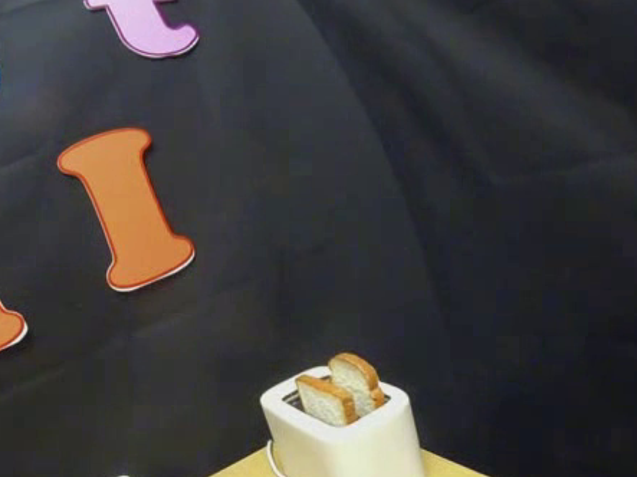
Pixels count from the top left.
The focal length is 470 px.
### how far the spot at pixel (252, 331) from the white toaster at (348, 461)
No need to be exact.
around 47 cm

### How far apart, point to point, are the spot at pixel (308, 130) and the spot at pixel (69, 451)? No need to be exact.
around 89 cm

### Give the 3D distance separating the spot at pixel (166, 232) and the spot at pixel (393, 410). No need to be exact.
around 54 cm

